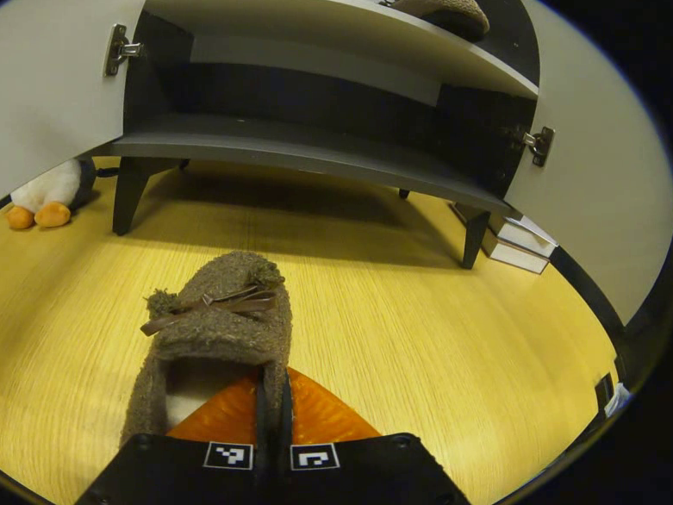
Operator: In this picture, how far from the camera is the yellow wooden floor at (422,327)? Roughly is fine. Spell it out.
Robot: Two hundred forty-seven millimetres.
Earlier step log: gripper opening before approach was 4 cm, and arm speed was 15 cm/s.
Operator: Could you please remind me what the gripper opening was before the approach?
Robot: The gripper opening before the approach was 4 cm.
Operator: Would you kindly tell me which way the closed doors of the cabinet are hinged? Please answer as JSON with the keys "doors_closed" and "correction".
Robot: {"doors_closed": false, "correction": "The cabinet doors are open, with one hinged on the left side and one on the right."}
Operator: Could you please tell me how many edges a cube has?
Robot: A cube has 12 edges.
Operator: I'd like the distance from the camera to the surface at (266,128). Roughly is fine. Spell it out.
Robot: Two hundred eighty-one millimetres.
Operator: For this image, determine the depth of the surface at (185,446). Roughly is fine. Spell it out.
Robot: Fifty-three millimetres.
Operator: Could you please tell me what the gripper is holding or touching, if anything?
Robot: The gripper appears to be holding the side of a brown fuzzy shoe with a bow.
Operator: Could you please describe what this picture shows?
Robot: A gripper with orange fingers is at a brown fuzzy shoe on a light wood surface, in front of an open cabinet with dark legs and another shoe on its upper shelf.
